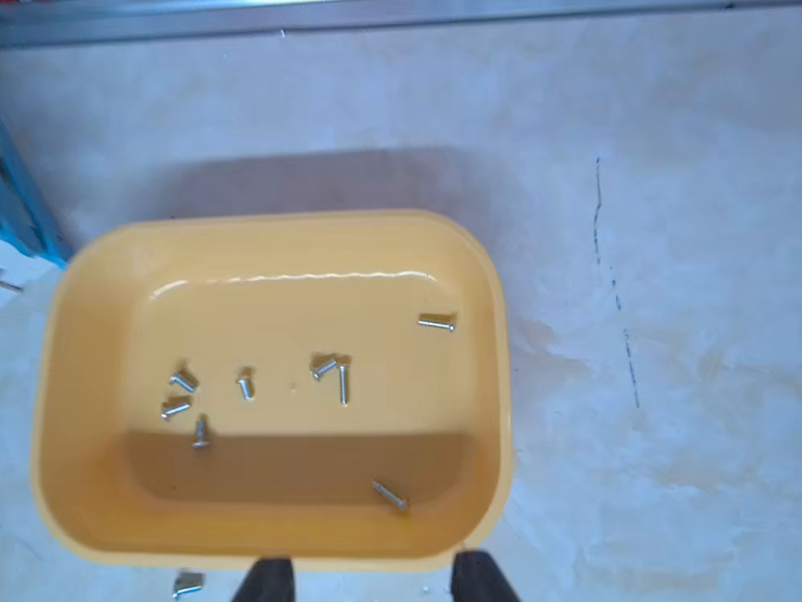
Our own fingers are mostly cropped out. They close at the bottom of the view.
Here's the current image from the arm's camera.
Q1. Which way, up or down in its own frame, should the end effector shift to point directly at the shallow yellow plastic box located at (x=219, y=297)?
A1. down

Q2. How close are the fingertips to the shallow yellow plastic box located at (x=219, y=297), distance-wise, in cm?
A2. 27.5 centimetres

